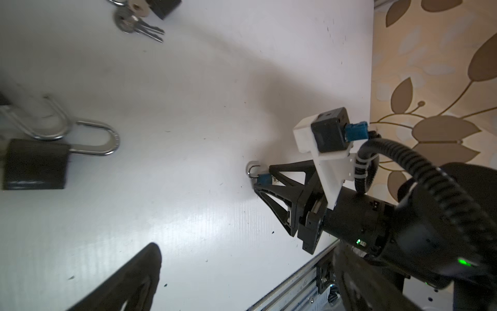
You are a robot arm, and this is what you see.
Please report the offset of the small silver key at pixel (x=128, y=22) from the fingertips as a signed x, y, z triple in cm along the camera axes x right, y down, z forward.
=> (-10.8, -16.4, 6.3)
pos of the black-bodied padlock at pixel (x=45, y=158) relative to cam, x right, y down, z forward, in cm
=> (-14.3, 0.2, 12.2)
